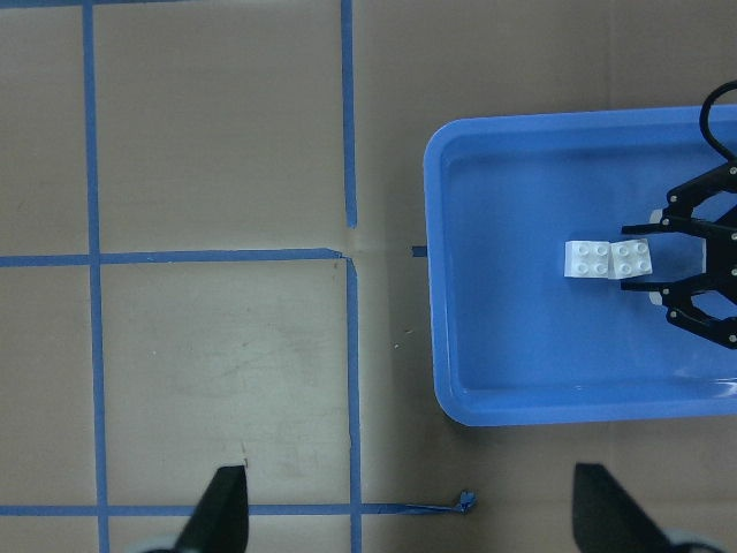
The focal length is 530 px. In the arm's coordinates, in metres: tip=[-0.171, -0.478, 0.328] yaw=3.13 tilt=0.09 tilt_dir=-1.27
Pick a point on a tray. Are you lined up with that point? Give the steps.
Tray: pixel (536, 346)
Where the gripper would land: (394, 331)
Offset right in the image: about 0.130 m
Offset up in the image: about -0.013 m
Image right, in the arm's axes = (cos(yaw), sin(yaw)) = (cos(3.13), sin(3.13)) = (-1.000, 0.012)
Image up, in the arm's axes = (-sin(yaw), cos(yaw)) = (-0.012, -1.000)
Move = offset right * image right + offset up * image up = 0.130 * (-1.000, 0.012) + (-0.013) * (-0.012, -1.000) = (-0.130, 0.015) m
Goal = tip + move = (-0.171, -0.478) + (-0.130, 0.015) = (-0.301, -0.463) m
Distance to move = sqrt((-0.130)^2 + 0.015^2) = 0.131 m
Lined up (within 0.02 m)? 0.131 >= 0.02, so no
